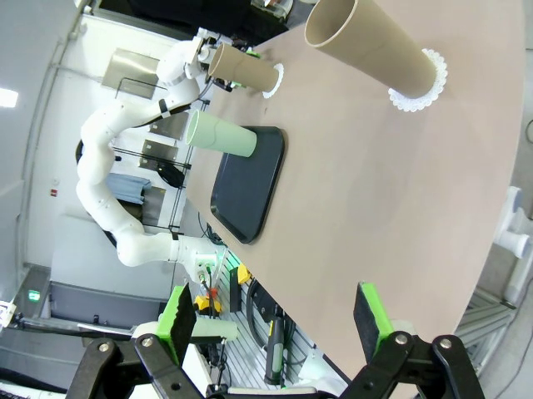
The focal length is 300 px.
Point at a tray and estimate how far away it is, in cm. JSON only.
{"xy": [246, 187], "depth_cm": 71.6}
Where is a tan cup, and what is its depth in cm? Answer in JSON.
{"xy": [370, 46], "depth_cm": 26.0}
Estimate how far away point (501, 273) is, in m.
0.903
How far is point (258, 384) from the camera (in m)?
0.776
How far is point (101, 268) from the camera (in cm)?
420.6
